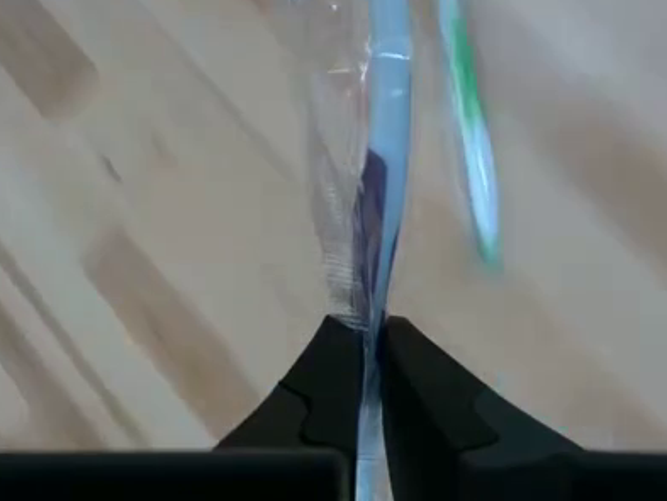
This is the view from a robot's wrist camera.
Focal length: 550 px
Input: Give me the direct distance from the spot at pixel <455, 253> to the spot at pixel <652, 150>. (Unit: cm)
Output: Around 9.4 centimeters
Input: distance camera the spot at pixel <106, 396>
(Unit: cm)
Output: Around 31.7 centimeters
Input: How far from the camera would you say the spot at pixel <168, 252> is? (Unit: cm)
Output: Around 30.4 centimeters
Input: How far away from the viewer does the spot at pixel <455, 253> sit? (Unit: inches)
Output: Around 10.4 inches
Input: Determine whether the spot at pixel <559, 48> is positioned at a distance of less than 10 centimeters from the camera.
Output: No
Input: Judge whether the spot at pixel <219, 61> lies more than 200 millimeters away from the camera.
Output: Yes
